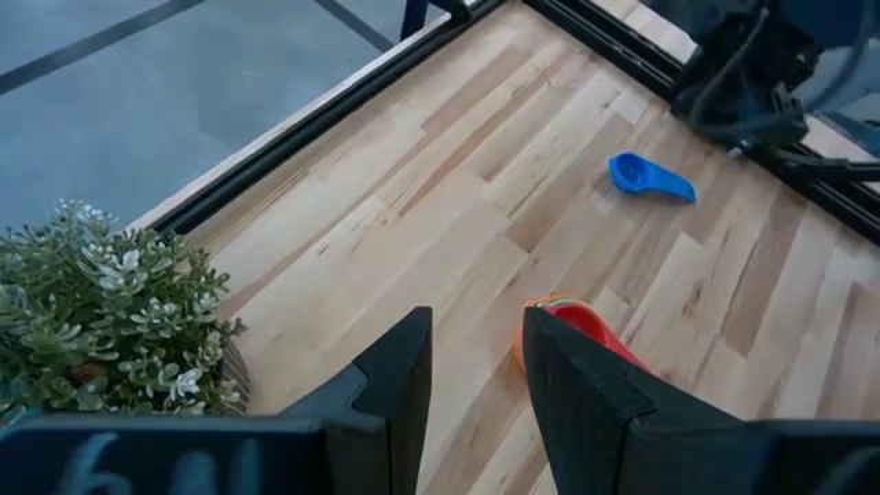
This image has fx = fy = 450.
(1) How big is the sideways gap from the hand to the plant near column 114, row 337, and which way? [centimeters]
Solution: 16.6 centimeters left
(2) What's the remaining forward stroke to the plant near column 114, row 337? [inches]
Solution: 3.4 inches
